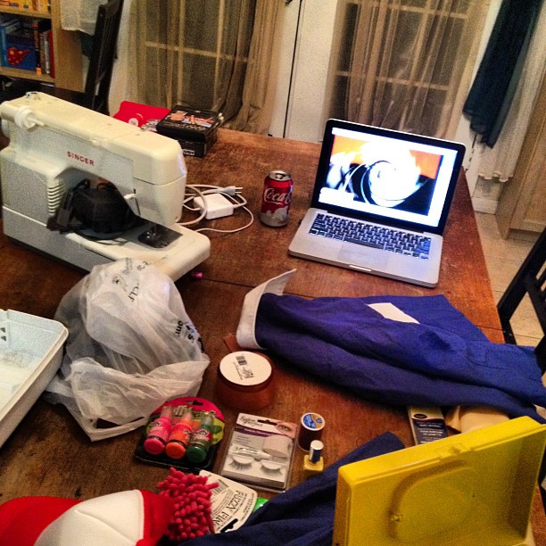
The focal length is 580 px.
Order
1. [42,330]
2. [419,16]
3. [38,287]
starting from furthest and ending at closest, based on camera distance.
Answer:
[419,16] > [38,287] > [42,330]

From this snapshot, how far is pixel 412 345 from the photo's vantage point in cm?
102

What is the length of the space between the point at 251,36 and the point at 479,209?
1.69 meters

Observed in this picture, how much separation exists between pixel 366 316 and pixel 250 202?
0.61m

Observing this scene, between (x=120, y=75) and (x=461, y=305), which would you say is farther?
(x=120, y=75)

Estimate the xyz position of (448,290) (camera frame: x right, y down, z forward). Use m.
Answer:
(0.41, 0.04, 1.35)

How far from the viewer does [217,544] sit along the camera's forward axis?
728 millimetres

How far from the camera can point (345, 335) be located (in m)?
1.05

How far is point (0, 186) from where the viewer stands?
1418mm

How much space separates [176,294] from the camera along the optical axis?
3.36ft

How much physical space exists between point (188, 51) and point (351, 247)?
209 cm

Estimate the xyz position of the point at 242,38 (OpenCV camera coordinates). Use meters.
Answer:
(-0.16, -1.20, 2.97)

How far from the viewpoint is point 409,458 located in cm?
60

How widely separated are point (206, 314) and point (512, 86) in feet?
8.19

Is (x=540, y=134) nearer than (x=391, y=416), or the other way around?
(x=391, y=416)

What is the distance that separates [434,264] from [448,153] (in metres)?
0.28

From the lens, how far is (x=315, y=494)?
805 mm

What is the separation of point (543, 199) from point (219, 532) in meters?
2.87

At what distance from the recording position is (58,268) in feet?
4.16

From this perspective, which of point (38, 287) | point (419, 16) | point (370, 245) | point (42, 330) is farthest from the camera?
point (419, 16)

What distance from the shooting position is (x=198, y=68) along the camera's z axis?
10.3 ft

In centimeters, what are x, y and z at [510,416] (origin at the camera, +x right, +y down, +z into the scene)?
(40, 24, 96)

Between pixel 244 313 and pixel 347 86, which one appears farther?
pixel 347 86
